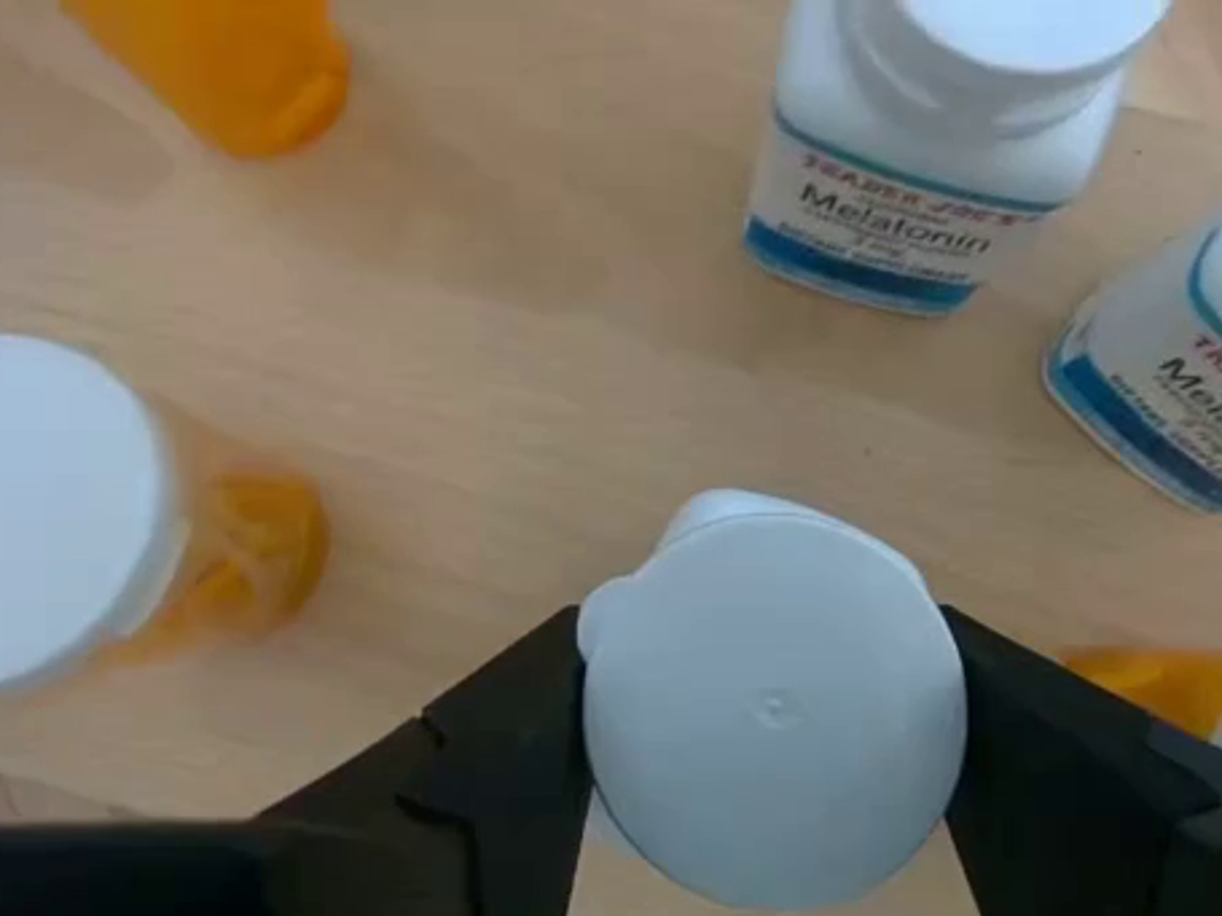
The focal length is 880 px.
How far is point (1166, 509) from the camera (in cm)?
18.1
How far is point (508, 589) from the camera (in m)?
0.174
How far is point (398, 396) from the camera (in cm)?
17.8
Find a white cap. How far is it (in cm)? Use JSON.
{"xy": [6, 541], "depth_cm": 10.5}
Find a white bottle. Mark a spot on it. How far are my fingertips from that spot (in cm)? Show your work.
Where the fingertips would meet: at (768, 636), depth ~ 10.9 cm
White bottle: at (944, 95), depth ~ 10.9 cm
Forward = object depth - fingertip depth = 10.9 - 10.9 = 0.0 cm
Right of the fingertips ~ 2.2 cm
Down from the fingertips ~ -6.8 cm
Straight-line distance = sqrt(forward**2 + right**2 + down**2) = sqrt(0.0**2 + 2.2**2 + (-6.8)**2) = 7.1 cm
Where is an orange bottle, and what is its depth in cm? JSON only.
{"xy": [240, 63], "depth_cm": 15.5}
